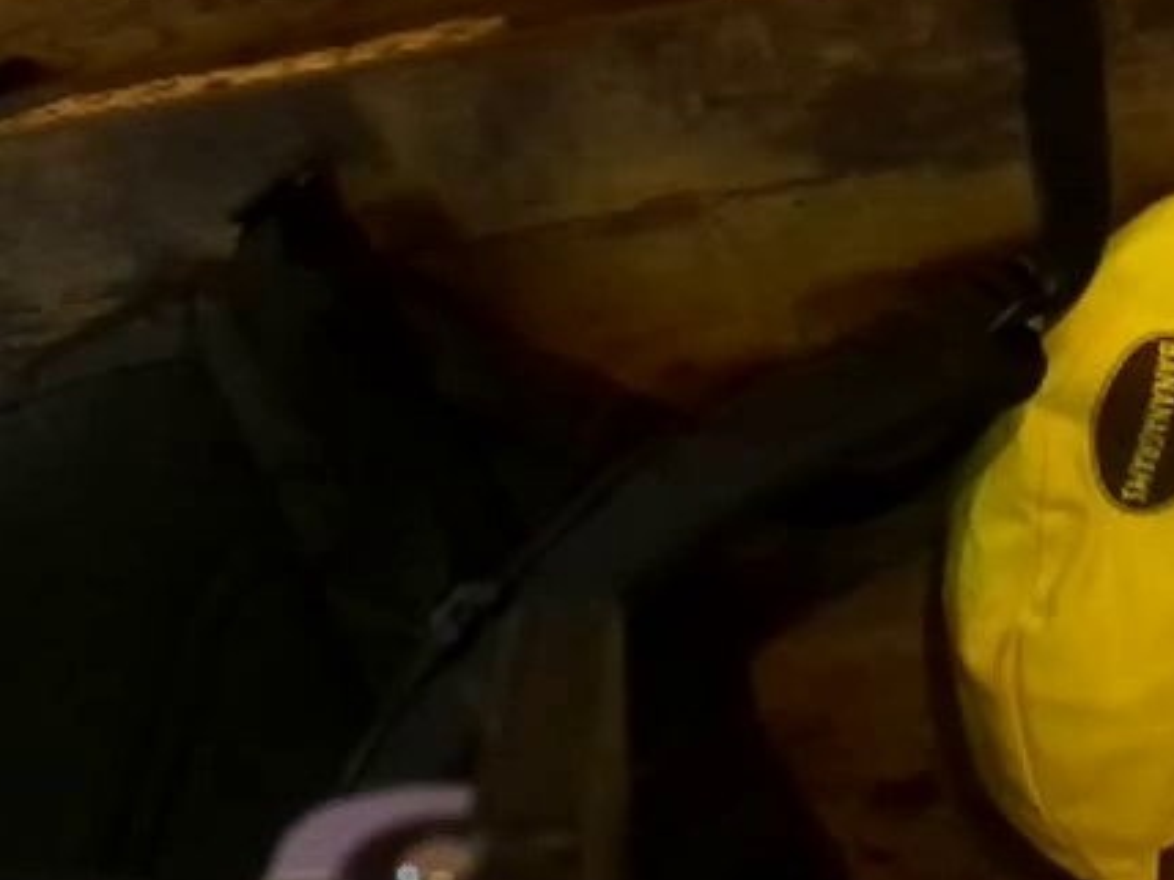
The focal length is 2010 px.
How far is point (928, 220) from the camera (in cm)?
54.4
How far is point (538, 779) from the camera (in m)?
0.128
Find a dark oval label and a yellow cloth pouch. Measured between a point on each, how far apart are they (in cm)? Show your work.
Dark oval label: at (1158, 407), depth ~ 51.3 cm
Yellow cloth pouch: at (1109, 538), depth ~ 52.3 cm
Difference in the image plane ~ 3.6 cm
Depth difference = 52.3 - 51.3 = 1.0 cm
Total distance = sqrt(difference in the image plane**2 + depth difference**2) = sqrt(3.6**2 + 1.0**2) = 3.7 cm
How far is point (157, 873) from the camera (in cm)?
50.8
